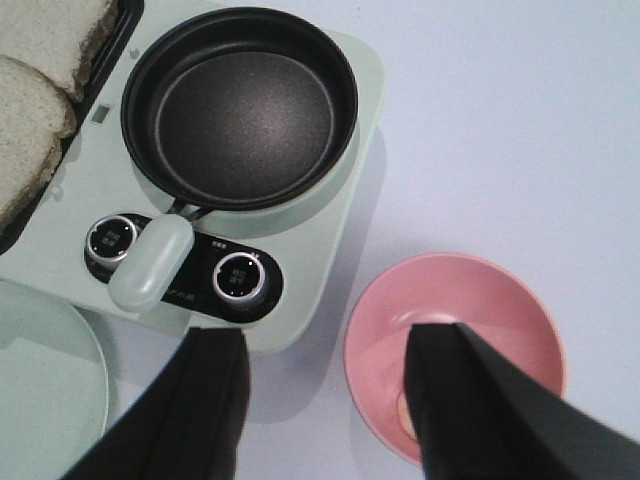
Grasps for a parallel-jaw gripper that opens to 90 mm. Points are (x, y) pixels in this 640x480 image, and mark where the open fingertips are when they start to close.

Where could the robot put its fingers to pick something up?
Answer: [[225, 321], [261, 242]]

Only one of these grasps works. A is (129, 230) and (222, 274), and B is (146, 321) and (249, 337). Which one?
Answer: A

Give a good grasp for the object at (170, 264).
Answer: [[122, 330], [200, 214]]

